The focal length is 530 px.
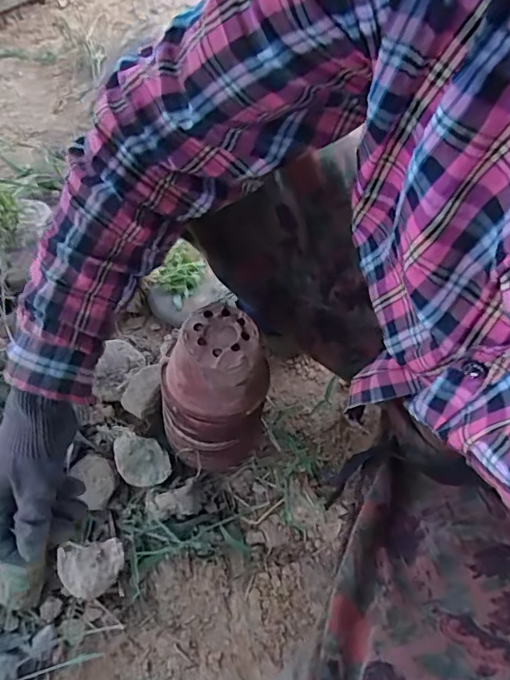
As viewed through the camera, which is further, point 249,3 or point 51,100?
point 51,100

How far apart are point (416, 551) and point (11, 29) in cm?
111.2

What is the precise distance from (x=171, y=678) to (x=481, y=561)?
35.9cm

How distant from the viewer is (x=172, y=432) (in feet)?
1.874

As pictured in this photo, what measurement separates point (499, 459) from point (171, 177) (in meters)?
0.240

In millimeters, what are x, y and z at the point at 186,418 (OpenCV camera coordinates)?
(-71, 81, 525)

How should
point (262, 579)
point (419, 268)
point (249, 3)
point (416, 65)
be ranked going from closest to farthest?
1. point (416, 65)
2. point (249, 3)
3. point (419, 268)
4. point (262, 579)

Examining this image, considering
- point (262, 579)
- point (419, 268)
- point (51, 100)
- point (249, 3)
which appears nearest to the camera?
point (249, 3)

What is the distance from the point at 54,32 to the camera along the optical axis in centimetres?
98.3

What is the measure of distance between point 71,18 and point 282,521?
3.235 ft

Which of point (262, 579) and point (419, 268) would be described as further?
point (262, 579)

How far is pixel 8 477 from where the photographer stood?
1.146ft

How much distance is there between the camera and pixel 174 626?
21.48 inches

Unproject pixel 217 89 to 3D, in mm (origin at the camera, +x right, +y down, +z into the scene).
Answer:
(-21, -126, 278)

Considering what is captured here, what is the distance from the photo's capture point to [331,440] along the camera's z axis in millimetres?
653

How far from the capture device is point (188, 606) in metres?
0.557

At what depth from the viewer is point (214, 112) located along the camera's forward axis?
288mm

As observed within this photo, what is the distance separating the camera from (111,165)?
32.3cm

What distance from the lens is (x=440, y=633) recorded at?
0.289 metres

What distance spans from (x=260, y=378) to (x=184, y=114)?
267 millimetres

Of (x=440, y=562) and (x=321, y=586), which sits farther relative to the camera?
(x=321, y=586)

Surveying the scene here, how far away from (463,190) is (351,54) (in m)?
0.078

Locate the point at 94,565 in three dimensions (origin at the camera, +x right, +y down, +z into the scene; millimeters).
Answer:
(-170, 238, 532)
